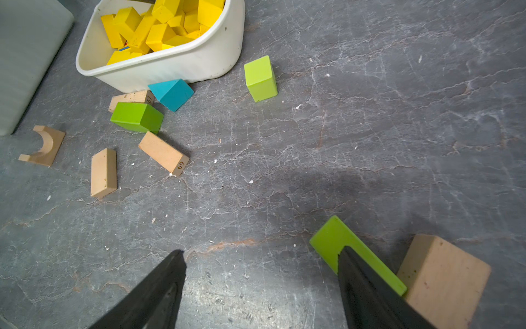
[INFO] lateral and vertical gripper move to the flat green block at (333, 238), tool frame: right: 5.5 cm and down: 2.3 cm
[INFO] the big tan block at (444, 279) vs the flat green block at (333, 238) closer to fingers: flat green block
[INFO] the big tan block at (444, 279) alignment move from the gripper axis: right: 11.4 cm and down: 2.4 cm
